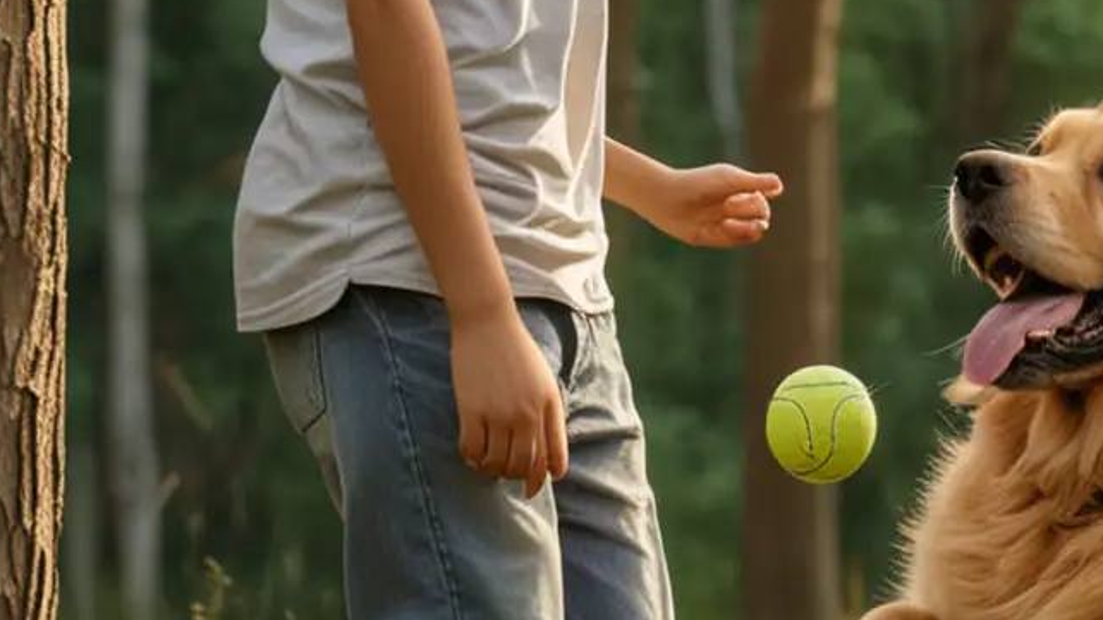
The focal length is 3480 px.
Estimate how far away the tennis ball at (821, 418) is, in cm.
512.5
